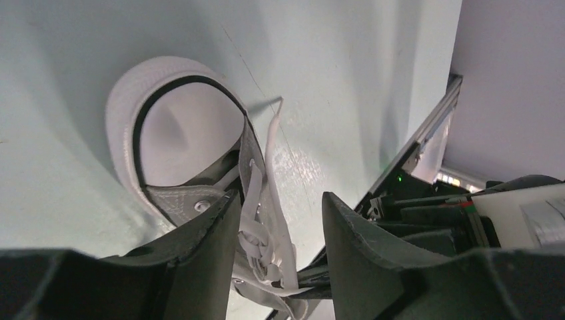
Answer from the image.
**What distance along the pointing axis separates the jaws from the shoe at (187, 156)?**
0.020 metres.

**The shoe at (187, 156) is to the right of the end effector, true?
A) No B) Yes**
A

